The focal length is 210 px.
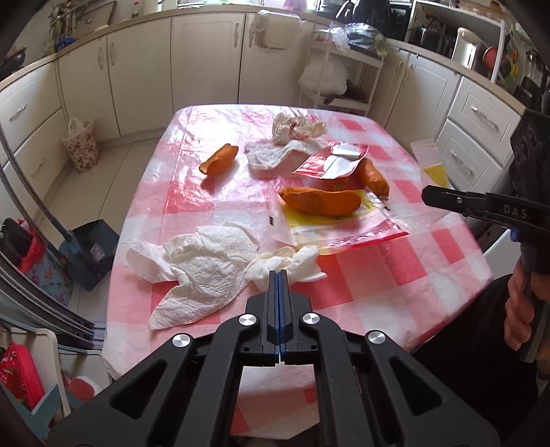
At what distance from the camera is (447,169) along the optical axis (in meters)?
0.642

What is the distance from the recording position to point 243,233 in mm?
193

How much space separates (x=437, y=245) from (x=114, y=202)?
1.061 meters

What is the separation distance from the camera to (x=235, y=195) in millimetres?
230

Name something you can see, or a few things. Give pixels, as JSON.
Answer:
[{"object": "crumpled tissue", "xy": [285, 266]}]

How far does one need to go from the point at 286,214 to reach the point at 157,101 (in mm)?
1145

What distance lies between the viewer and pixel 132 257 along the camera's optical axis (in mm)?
145

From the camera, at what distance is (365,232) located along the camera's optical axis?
185 mm

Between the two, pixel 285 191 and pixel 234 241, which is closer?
pixel 234 241

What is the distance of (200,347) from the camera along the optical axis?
0.067 meters

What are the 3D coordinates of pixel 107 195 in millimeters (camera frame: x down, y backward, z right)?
(-129, -757, -773)

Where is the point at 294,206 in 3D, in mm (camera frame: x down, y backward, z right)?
(-17, -212, 21)

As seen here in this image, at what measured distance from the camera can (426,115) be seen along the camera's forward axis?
0.670 metres

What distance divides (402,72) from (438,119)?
323 millimetres

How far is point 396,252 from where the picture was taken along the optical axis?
20.6 cm

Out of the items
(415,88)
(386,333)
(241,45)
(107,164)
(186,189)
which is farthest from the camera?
(107,164)

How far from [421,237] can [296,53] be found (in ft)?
3.576

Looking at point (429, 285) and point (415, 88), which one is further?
point (415, 88)
